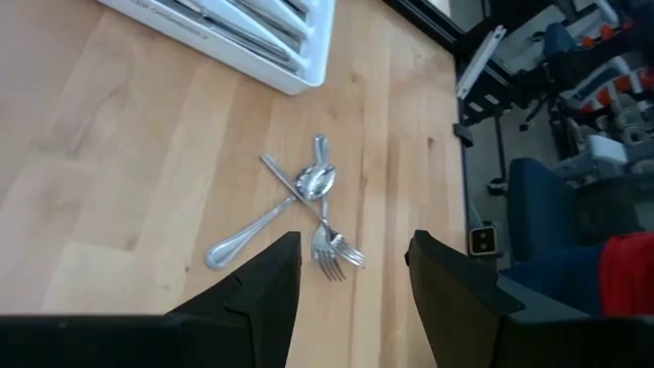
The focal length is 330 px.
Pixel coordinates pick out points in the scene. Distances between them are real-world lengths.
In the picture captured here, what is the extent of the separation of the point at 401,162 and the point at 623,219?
1.588 m

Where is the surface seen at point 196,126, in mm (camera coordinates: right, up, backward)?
(-137, 63, -341)

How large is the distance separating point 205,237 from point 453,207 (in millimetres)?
408

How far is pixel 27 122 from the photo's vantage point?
0.261 metres

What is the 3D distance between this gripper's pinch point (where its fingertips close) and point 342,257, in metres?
0.297

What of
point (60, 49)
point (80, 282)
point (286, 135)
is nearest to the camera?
point (80, 282)

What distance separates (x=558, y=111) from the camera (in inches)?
128.32

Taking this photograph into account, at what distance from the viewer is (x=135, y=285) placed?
10.69 inches

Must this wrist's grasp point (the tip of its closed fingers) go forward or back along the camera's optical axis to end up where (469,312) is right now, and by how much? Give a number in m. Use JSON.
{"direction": "back", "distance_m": 0.038}

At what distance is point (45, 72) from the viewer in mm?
278

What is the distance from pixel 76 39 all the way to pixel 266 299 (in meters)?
0.359

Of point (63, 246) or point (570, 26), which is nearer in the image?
point (63, 246)

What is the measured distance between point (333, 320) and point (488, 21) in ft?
2.090

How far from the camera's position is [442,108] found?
24.85 inches

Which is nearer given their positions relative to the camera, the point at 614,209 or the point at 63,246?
the point at 63,246

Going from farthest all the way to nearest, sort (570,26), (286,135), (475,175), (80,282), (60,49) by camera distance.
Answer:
(570,26) > (475,175) > (286,135) > (60,49) > (80,282)

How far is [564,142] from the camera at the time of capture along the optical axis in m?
3.203

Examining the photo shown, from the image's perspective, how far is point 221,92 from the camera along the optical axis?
36.9 cm

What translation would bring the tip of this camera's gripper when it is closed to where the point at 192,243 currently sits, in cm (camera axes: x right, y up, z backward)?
(-13.7, -3.3, -19.7)

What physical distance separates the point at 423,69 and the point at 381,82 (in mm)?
142

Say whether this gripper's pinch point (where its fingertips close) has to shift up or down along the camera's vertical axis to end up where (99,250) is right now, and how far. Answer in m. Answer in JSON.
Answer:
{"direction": "down", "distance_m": 0.032}

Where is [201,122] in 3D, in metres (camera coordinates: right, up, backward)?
(-0.134, 0.068, -0.346)

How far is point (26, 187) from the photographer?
24.9cm

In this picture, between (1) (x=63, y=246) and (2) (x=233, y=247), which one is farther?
(2) (x=233, y=247)

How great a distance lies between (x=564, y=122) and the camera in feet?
10.469

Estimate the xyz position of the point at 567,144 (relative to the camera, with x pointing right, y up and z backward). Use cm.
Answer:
(231.0, 41.6, -318.0)

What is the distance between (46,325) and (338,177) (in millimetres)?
400
